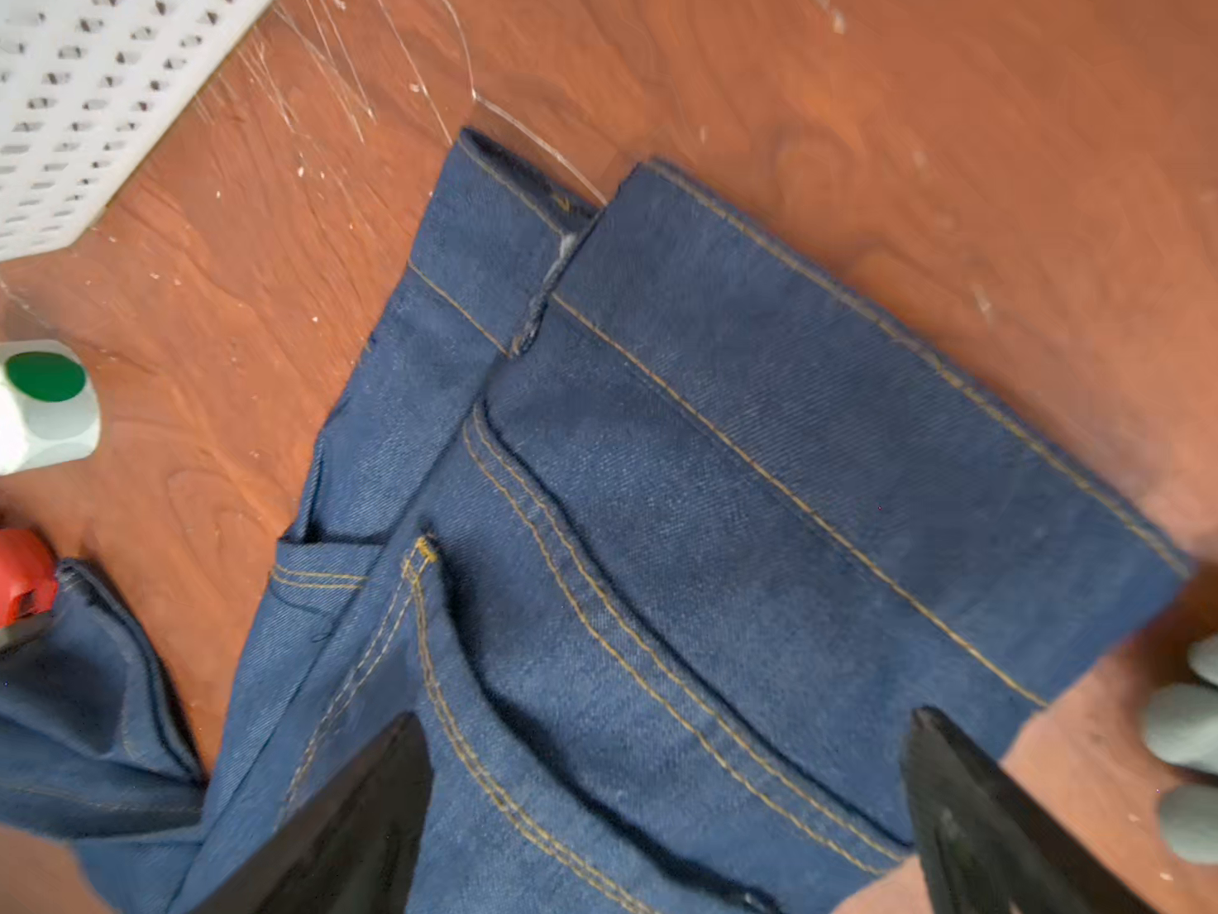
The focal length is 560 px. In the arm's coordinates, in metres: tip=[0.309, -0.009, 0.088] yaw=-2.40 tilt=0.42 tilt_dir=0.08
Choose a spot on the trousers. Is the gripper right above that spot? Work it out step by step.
Trousers: at (677, 527)
Where the gripper would land: (709, 643)
Error right in the picture: about -0.010 m
Error up in the picture: about 0.021 m
Picture right, in the arm's axes = (cos(yaw), sin(yaw)) = (cos(-2.40), sin(-2.40)) = (-0.737, -0.675)
Picture up, in the arm's axes = (-sin(yaw), cos(yaw)) = (0.675, -0.737)
Move = error right * picture right + error up * picture up = -0.010 * (-0.737, -0.675) + 0.021 * (0.675, -0.737) = (0.022, -0.009) m
Goal = tip + move = (0.309, -0.009) + (0.022, -0.009) = (0.331, -0.018) m
Length of the move = sqrt(0.022^2 + (-0.009)^2) = 0.024 m
Lined up (within 0.02 m)? 0.024 >= 0.02, so no
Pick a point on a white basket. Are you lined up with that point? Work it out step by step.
White basket: at (65, 45)
Where the gripper would land: (709, 643)
Error right in the picture: about -0.206 m
Error up in the picture: about 0.139 m
Picture right, in the arm's axes = (cos(yaw), sin(yaw)) = (cos(-2.40), sin(-2.40)) = (-0.737, -0.675)
Picture up, in the arm's axes = (-sin(yaw), cos(yaw)) = (0.675, -0.737)
Move = error right * picture right + error up * picture up = -0.206 * (-0.737, -0.675) + 0.139 * (0.675, -0.737) = (0.246, 0.037) m
Goal = tip + move = (0.309, -0.009) + (0.246, 0.037) = (0.555, 0.028) m
Length of the move = sqrt(0.246^2 + 0.037^2) = 0.249 m
Lined up (within 0.02 m)? 0.249 >= 0.02, so no
